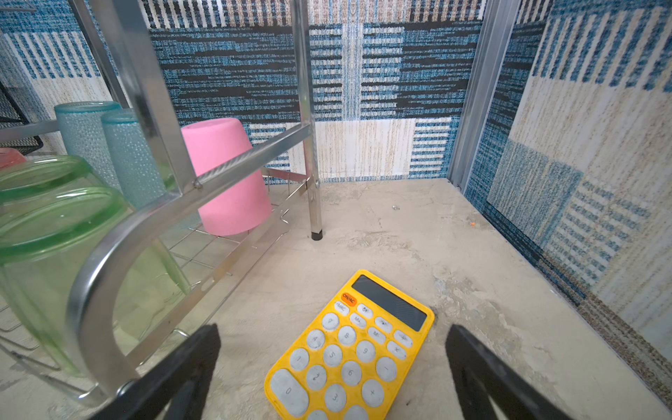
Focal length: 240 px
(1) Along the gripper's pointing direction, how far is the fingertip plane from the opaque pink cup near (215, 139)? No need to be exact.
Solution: 17 cm.
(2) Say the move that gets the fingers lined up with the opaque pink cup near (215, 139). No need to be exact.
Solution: Just 11 cm to the left and 4 cm up.
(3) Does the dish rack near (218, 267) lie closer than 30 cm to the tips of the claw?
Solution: Yes
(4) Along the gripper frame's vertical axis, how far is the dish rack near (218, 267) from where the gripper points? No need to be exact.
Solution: The up/down move of the end effector in its own frame that lines it up with the dish rack near (218, 267) is 3 cm down.
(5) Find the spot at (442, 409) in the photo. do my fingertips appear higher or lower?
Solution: In the photo, the fingertips appear higher than the spot at (442, 409).
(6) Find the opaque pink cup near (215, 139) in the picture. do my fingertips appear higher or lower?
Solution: The fingertips are lower in the picture.
